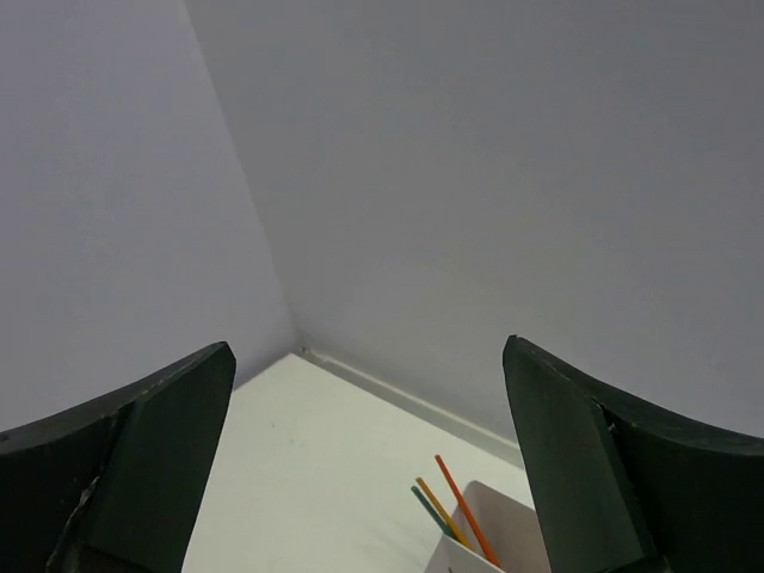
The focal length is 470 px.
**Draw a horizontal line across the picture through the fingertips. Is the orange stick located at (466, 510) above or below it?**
Below.

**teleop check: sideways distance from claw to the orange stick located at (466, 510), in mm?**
74mm to the right.

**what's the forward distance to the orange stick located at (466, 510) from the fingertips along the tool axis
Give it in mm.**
30mm.

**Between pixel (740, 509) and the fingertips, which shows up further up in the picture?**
The fingertips.

